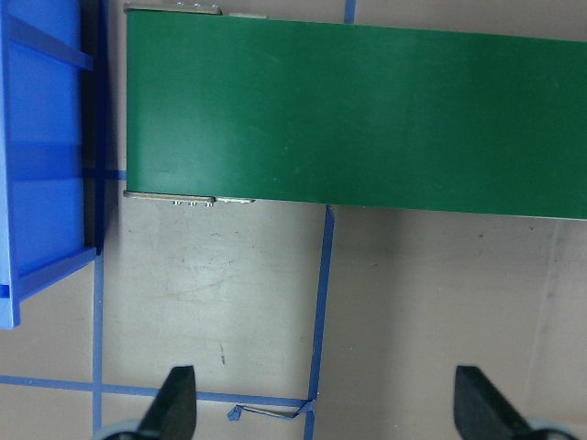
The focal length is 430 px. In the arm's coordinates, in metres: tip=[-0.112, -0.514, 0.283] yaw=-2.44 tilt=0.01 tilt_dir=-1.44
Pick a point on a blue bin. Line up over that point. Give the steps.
Blue bin: at (43, 63)
Where the gripper would land: (307, 248)
Offset right in the image ≈ -0.219 m
Offset up in the image ≈ 0.172 m
Image right, in the arm's axes = (cos(yaw), sin(yaw)) = (cos(-2.44), sin(-2.44)) = (-0.764, -0.645)
Image up, in the arm's axes = (-sin(yaw), cos(yaw)) = (0.645, -0.764)
Move = offset right * image right + offset up * image up = -0.219 * (-0.764, -0.645) + 0.172 * (0.645, -0.764) = (0.278, 0.010) m
New position = tip + move = (-0.112, -0.514) + (0.278, 0.010) = (0.166, -0.504) m
Length of the move = sqrt(0.278^2 + 0.010^2) = 0.278 m
Already lined up (within 0.02 m)? 0.278 >= 0.02, so no
